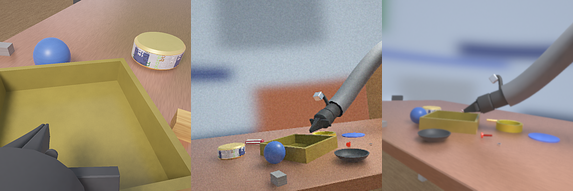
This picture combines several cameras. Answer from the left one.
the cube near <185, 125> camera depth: 7.2 in
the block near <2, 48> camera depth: 11.9 in
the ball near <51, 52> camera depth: 9.1 in
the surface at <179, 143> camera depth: 5.8 in
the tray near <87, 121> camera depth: 8.0 in
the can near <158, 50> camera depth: 10.8 in
